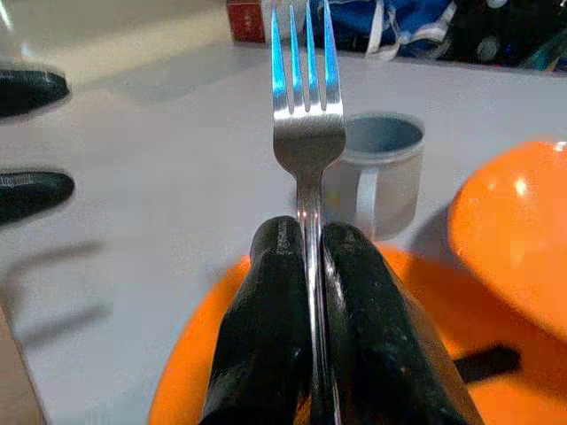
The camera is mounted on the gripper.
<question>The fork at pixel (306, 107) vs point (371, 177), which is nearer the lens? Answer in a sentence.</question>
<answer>In this photo, of the fork at pixel (306, 107) and point (371, 177), the one closer to the camera is the fork at pixel (306, 107).</answer>
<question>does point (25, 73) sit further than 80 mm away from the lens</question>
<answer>yes</answer>
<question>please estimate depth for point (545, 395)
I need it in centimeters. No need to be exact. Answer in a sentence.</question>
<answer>Point (545, 395) appears at a camera distance of 17 cm.</answer>
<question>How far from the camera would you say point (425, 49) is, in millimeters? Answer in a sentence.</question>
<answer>Point (425, 49) sits 741 mm from the camera.</answer>
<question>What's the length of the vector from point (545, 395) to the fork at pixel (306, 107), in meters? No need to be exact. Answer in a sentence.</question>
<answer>The estimated distance from the fork at pixel (306, 107) to point (545, 395) is 0.17 m.</answer>
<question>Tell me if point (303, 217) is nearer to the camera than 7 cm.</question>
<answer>no</answer>
